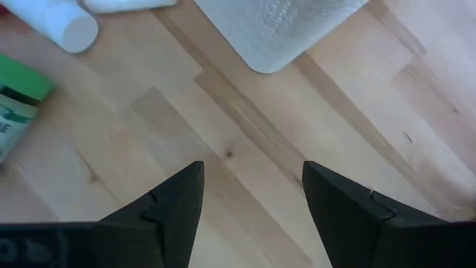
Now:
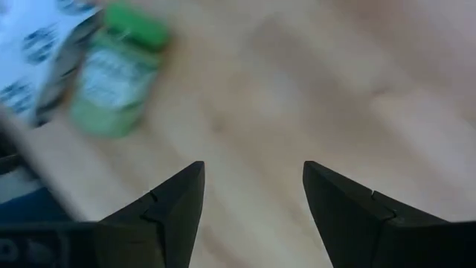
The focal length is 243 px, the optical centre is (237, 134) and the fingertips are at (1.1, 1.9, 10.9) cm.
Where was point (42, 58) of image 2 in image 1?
out of view
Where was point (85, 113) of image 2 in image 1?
out of view
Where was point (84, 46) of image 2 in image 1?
out of view
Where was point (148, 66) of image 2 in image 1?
[23, 116]
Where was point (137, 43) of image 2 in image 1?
[17, 93]
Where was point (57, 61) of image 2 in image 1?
out of view
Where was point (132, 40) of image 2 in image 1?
[12, 90]
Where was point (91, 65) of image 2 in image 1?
out of view
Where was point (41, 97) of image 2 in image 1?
out of view
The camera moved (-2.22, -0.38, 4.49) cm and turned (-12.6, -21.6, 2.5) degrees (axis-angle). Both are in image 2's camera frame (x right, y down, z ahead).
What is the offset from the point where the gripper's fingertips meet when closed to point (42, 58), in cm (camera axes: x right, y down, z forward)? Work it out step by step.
Same point in image 1: out of view, so can't triangulate
Depth by eye: about 18.1 cm
Right of the camera: about -14.8 cm
Down from the camera: about -5.8 cm
From the fingertips = (right, down, depth) - fingertips = (-14.8, -5.8, 18.1) - (1.1, 1.9, 10.9) = (-15.9, -7.7, 7.2) cm
Would the fingertips close on that exact spot? no
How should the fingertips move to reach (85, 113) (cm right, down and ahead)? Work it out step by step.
Same point in image 1: out of view, so can't triangulate
Depth by eye: about 18.1 cm
Right of the camera = (x - centre x) * depth / focal length = (85 - 237) * 18.1 / 243 = -11.3 cm
Down from the camera = (y - centre y) * depth / focal length = (113 - 134) * 18.1 / 243 = -1.6 cm
From the fingertips = (right, down, depth) - fingertips = (-11.3, -1.6, 18.1) - (1.1, 1.9, 10.9) = (-12.4, -3.5, 7.2) cm
Would the fingertips close on that exact spot? no
